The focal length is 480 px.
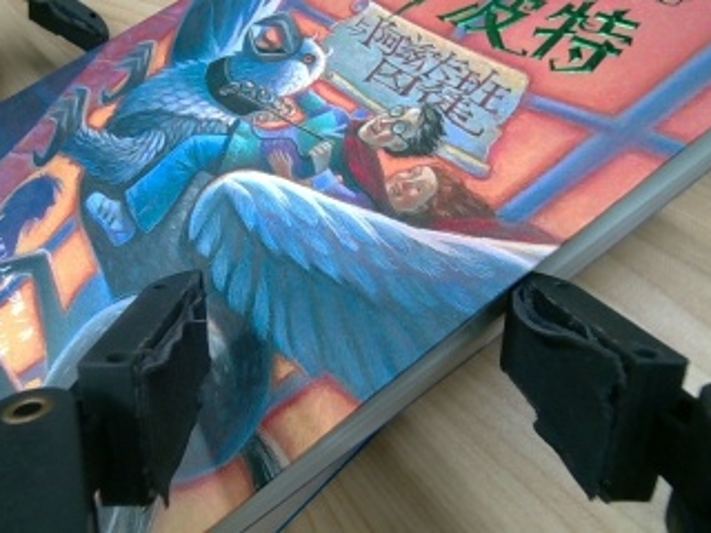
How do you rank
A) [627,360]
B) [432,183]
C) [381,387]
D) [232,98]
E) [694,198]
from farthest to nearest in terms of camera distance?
[694,198] > [232,98] > [432,183] > [381,387] > [627,360]

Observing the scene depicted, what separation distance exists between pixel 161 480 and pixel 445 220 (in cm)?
7.6

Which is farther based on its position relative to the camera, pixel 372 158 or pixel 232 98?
pixel 232 98

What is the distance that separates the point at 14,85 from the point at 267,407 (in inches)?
10.16

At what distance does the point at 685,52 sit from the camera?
0.12 m

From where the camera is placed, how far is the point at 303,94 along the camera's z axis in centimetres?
14.2

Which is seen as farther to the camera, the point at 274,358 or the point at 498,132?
the point at 498,132

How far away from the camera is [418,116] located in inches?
5.05

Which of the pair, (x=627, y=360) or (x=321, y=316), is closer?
(x=627, y=360)

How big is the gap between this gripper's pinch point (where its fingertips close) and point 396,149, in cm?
3.9

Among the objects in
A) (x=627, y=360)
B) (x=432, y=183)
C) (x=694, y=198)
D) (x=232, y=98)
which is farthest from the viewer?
(x=694, y=198)

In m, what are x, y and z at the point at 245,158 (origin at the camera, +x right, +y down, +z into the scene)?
(-0.031, -0.030, 0.132)

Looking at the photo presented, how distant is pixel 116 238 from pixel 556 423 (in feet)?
0.36

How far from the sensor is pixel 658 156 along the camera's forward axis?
0.11m

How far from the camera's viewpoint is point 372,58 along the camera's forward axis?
5.67 inches

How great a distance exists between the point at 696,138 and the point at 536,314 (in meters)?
0.06

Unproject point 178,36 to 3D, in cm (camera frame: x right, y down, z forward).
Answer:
(-6.3, -8.2, 16.7)

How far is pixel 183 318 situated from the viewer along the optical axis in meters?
0.08

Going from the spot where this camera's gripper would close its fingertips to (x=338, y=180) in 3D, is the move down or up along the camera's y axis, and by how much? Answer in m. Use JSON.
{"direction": "up", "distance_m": 0.028}

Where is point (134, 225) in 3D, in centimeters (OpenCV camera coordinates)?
(-6.0, -1.1, 12.6)

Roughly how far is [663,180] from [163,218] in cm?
12.1

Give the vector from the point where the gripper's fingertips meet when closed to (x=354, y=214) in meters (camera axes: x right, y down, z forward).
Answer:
(0.000, -0.019, 0.003)

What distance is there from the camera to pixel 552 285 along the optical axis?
85mm

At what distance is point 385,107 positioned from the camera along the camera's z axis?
13.3 cm

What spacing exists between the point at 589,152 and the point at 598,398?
2.50 inches

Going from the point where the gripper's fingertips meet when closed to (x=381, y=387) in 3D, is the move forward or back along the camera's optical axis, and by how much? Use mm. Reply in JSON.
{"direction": "back", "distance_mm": 20}

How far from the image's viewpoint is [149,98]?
0.15 m
